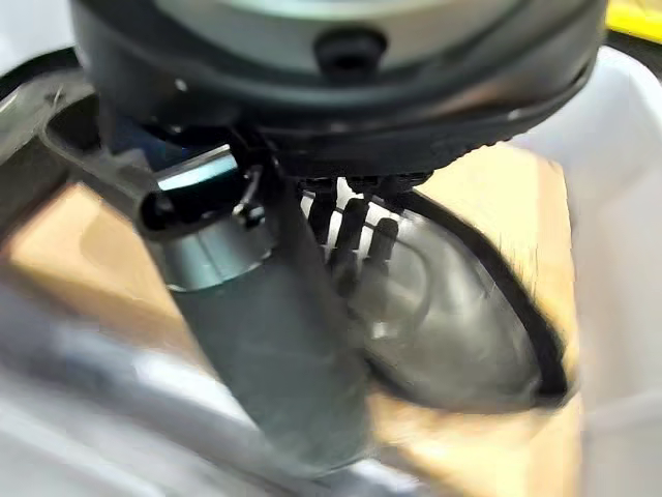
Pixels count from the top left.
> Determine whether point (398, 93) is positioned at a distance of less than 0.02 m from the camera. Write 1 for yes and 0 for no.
0
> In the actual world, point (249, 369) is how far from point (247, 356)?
~0.004 m
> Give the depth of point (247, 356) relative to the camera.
~0.070 m
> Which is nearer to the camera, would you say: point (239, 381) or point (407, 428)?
Point (239, 381)
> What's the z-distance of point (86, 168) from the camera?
~0.135 m
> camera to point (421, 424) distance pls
~0.137 m
